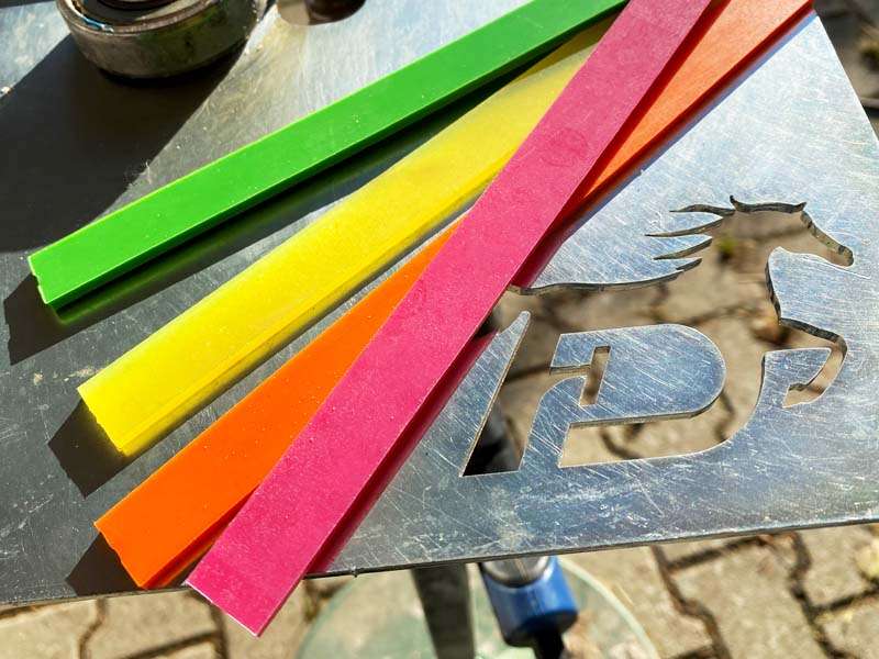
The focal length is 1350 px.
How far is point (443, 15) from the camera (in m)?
0.512
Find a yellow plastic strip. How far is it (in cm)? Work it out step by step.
Location: (321, 261)
Edges: (106, 428), (607, 24)
Size in the image = √((607 - 106)² + (428 - 24)²) = 644 px
Real size ≈ 21.3 cm
Distance from the camera = focal length × real size / size in the image = 1350 × 21.3 / 644 = 44.7 cm
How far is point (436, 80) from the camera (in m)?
0.481
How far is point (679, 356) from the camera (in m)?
0.433
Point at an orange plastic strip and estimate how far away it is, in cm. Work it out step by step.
Location: (243, 446)
Edges: (124, 565), (447, 232)
Size in the image = √((447 - 124)² + (565 - 232)²) = 464 px
Real size ≈ 14.3 cm
Distance from the camera = focal length × real size / size in the image = 1350 × 14.3 / 464 = 41.6 cm
